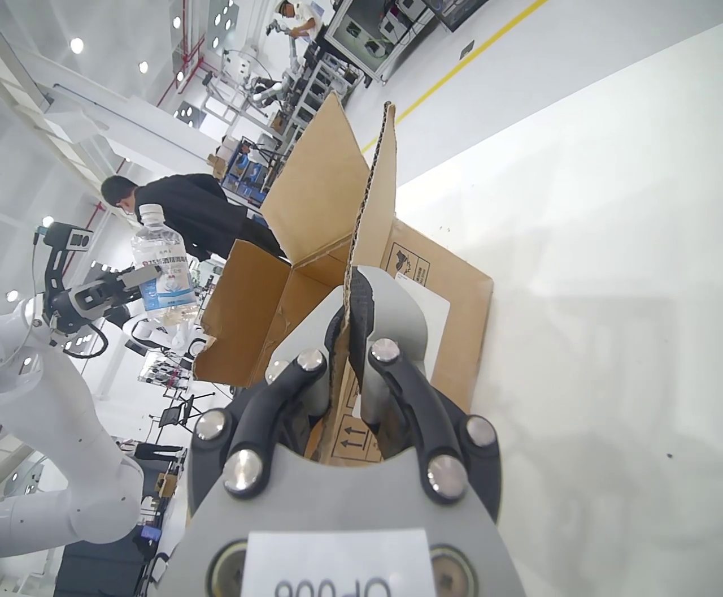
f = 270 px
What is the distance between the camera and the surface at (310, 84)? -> 13.8 feet
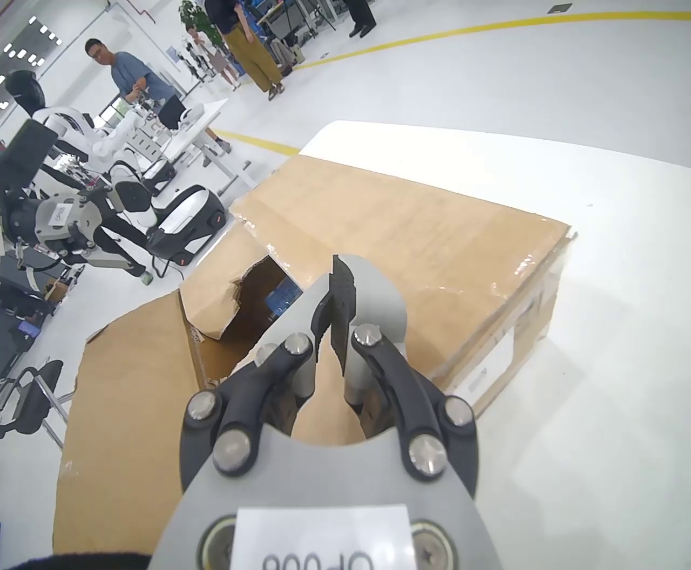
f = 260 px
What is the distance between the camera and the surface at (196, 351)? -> 0.8 feet
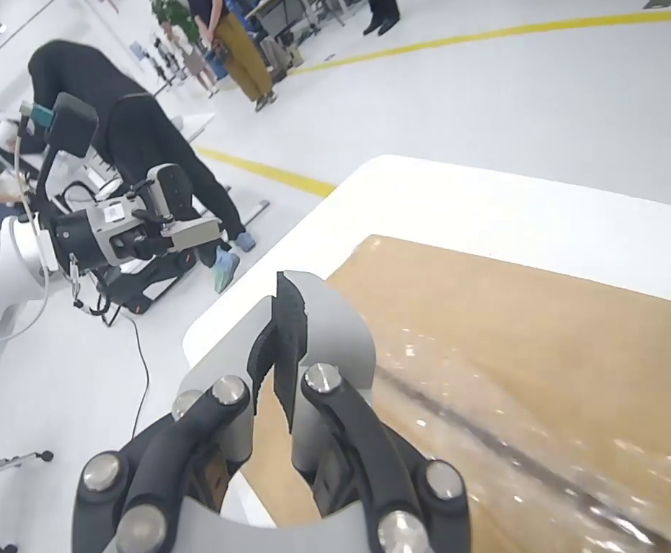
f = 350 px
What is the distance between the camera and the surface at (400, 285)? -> 1.0 feet
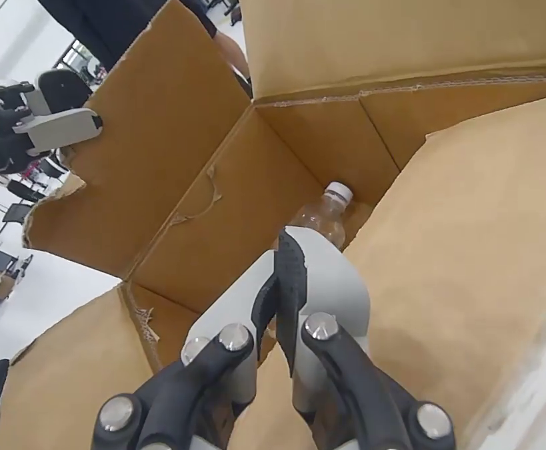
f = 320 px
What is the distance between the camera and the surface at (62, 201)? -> 0.8 feet
